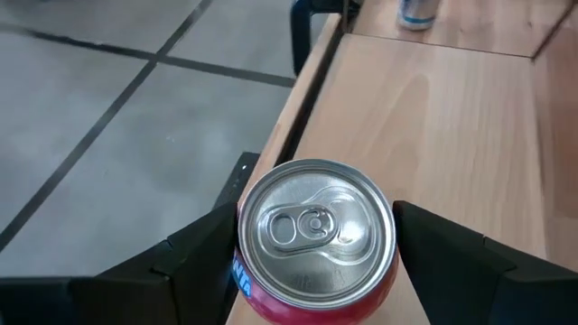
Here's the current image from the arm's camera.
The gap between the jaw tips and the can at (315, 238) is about 0.018 metres.
